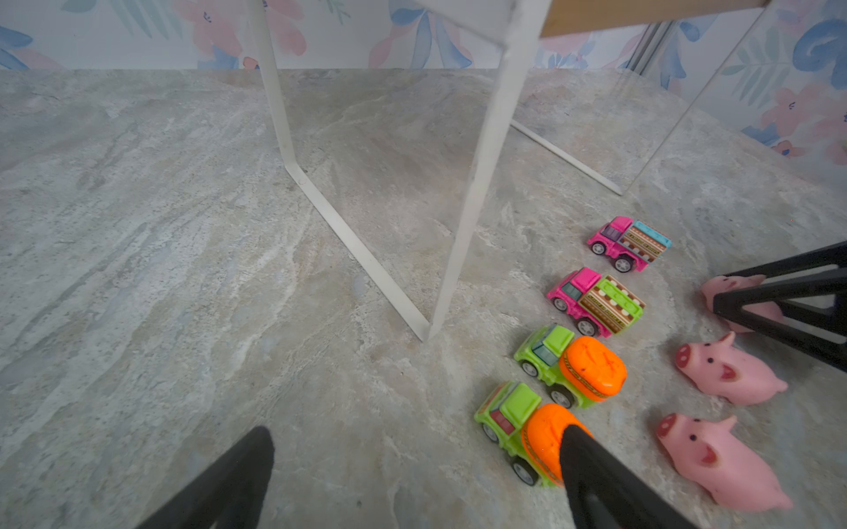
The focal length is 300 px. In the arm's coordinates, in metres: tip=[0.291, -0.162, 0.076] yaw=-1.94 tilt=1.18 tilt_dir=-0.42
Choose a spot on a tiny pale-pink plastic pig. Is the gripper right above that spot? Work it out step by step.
Tiny pale-pink plastic pig: at (713, 458)
Where the gripper would land: (398, 479)
Error right in the image: about 0.160 m
Error up in the image: about 0.006 m
Image right, in the arm's axes = (cos(yaw), sin(yaw)) = (cos(-1.94), sin(-1.94)) = (-0.361, -0.933)
Image up, in the arm's axes = (-sin(yaw), cos(yaw)) = (0.933, -0.361)
Move = error right * image right + error up * image up = 0.160 * (-0.361, -0.933) + 0.006 * (0.933, -0.361) = (-0.052, -0.151) m
Goal = tip + move = (0.291, -0.162) + (-0.052, -0.151) = (0.239, -0.313) m
Distance to move = sqrt((-0.052)^2 + (-0.151)^2) = 0.160 m
Lined up (within 0.02 m)? 0.160 >= 0.02, so no
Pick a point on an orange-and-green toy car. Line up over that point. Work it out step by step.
Orange-and-green toy car: at (583, 371)
Where the gripper would land: (398, 479)
Error right in the image: about 0.095 m
Error up in the image: about 0.041 m
Image right, in the arm's axes = (cos(yaw), sin(yaw)) = (cos(-1.94), sin(-1.94)) = (-0.361, -0.933)
Image up, in the arm's axes = (-sin(yaw), cos(yaw)) = (0.933, -0.361)
Move = error right * image right + error up * image up = 0.095 * (-0.361, -0.933) + 0.041 * (0.933, -0.361) = (0.004, -0.103) m
Goal = tip + move = (0.291, -0.162) + (0.004, -0.103) = (0.295, -0.265) m
Distance to move = sqrt(0.004^2 + (-0.103)^2) = 0.103 m
Lined up before the move (within 0.02 m)? 0.103 >= 0.02, so no
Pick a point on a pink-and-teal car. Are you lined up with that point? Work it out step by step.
Pink-and-teal car: at (624, 239)
Where the gripper would land: (398, 479)
Error right in the image: about 0.181 m
Error up in the image: about 0.151 m
Image right, in the arm's axes = (cos(yaw), sin(yaw)) = (cos(-1.94), sin(-1.94)) = (-0.361, -0.933)
Image up, in the arm's axes = (-sin(yaw), cos(yaw)) = (0.933, -0.361)
Move = error right * image right + error up * image up = 0.181 * (-0.361, -0.933) + 0.151 * (0.933, -0.361) = (0.076, -0.223) m
Goal = tip + move = (0.291, -0.162) + (0.076, -0.223) = (0.367, -0.385) m
Distance to move = sqrt(0.076^2 + (-0.223)^2) = 0.236 m
Lined up (within 0.02 m)? 0.236 >= 0.02, so no
